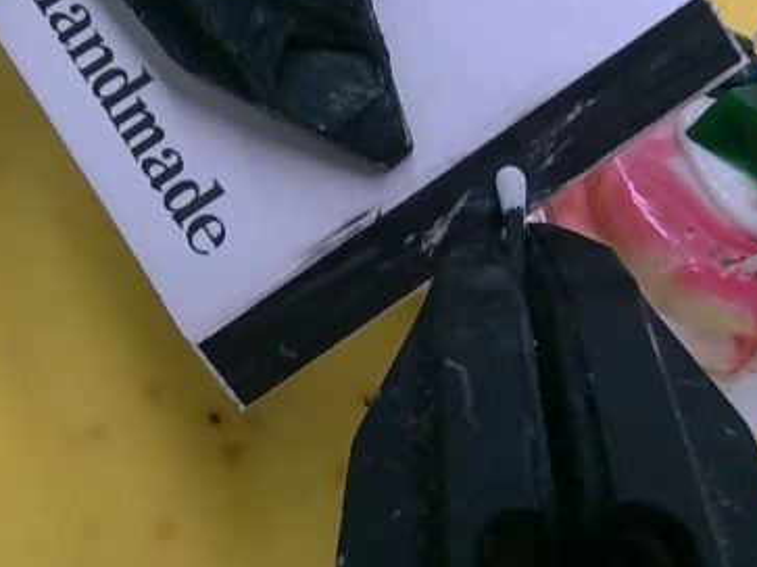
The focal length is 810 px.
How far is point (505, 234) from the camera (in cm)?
9.9
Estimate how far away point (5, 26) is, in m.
0.111
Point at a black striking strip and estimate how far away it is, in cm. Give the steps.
Location: (666, 67)
Edge pixels: (221, 376), (723, 27)
Span in the image = √((723 - 221)² + (376 - 27)²) = 611 px
True span ≈ 8.3 cm
Depth = focal length · true span / span in the image = 810 · 8.3 / 611 = 11.0 cm
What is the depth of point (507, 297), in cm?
7.8
